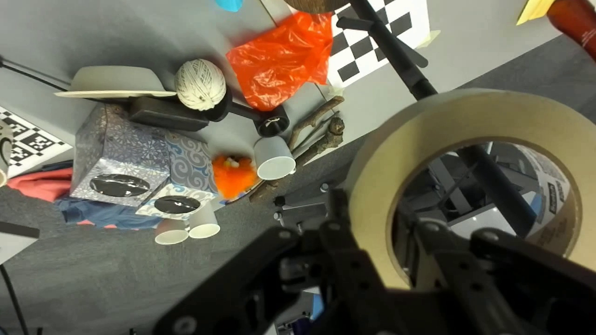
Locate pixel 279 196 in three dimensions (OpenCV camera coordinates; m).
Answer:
(-0.151, 0.216, 2.624)

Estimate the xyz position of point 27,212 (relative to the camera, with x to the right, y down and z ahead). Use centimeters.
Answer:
(-164.4, 26.9, 206.8)

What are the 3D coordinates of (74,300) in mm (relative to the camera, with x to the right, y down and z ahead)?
(-2213, 1307, 3372)

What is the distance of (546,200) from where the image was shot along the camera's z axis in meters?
0.164

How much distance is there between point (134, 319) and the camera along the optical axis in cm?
444.9

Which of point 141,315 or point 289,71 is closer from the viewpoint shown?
point 289,71

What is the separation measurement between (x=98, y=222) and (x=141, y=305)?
3932 millimetres

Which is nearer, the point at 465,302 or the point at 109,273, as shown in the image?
the point at 465,302

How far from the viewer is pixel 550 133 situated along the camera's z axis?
0.452 feet

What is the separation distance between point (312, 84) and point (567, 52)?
2245 millimetres

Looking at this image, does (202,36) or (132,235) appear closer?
(202,36)

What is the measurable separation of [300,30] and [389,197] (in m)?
0.497

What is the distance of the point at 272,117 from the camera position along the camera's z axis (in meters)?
0.683

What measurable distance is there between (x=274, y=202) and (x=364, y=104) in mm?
2020

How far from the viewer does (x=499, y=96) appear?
0.446ft

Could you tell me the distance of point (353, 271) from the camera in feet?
0.309

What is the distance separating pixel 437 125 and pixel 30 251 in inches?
121.77

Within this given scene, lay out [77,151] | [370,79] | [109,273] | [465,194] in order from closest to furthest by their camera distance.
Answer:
[77,151], [370,79], [465,194], [109,273]

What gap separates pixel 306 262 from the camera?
0.119 m

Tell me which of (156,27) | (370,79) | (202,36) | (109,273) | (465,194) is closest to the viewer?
(156,27)

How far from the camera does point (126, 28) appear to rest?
1.628ft

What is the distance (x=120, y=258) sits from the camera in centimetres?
292.9

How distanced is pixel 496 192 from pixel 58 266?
331.5cm
